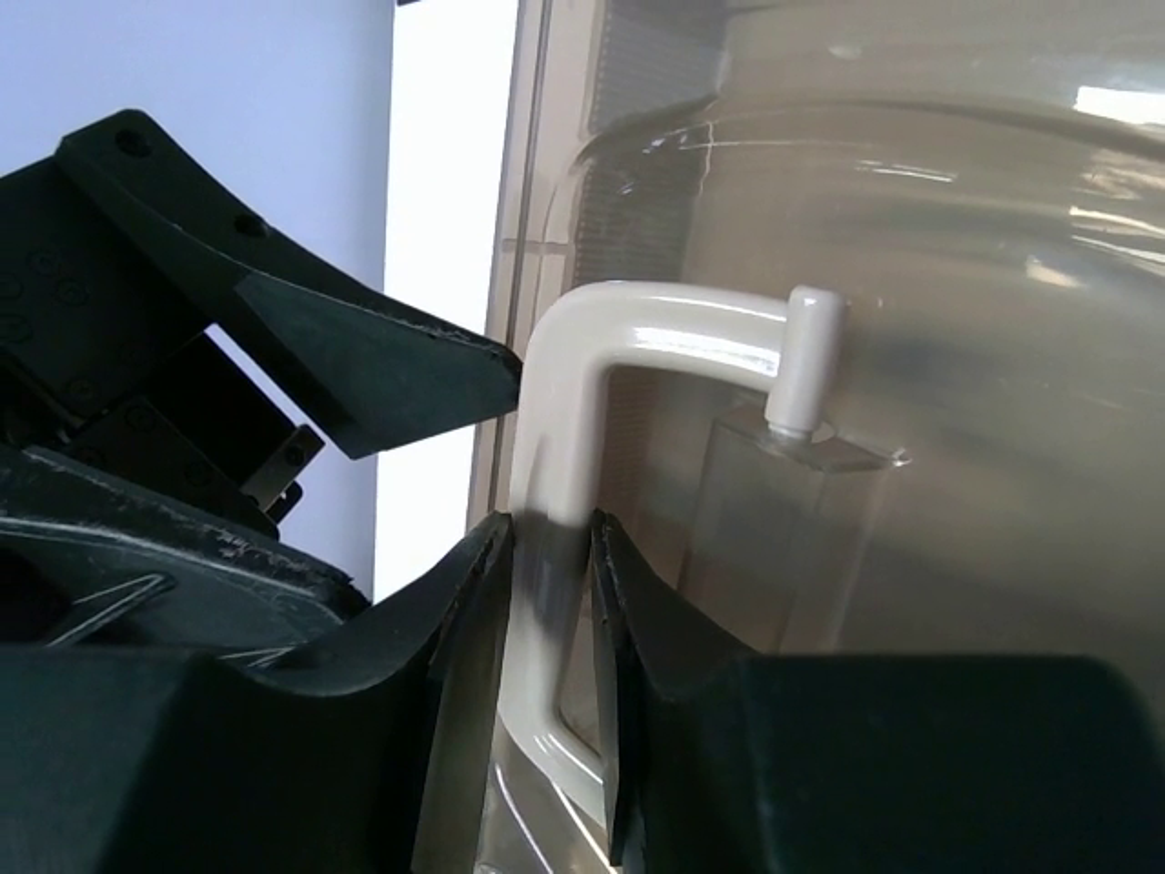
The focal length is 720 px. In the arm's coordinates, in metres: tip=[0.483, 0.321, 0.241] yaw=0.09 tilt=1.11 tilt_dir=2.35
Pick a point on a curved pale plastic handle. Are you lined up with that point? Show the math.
Curved pale plastic handle: pixel (556, 456)
Spot straight below the gripper: (552, 527)
Offset right in the image ~ 0.008 m
Offset up in the image ~ 0.016 m
Image right, in the arm's axes = (cos(yaw), sin(yaw)) = (cos(0.09), sin(0.09)) = (0.996, 0.090)
Image up, in the arm's axes = (-sin(yaw), cos(yaw)) = (-0.090, 0.996)
Move = offset right * image right + offset up * image up = 0.008 * (0.996, 0.090) + 0.016 * (-0.090, 0.996) = (0.007, 0.017) m
New position = tip + move = (0.483, 0.321) + (0.007, 0.017) = (0.490, 0.338) m
Distance to move = sqrt(0.007**2 + 0.017**2) = 0.018 m
Lined up (within 0.02 m)? 0.018 < 0.02, so yes
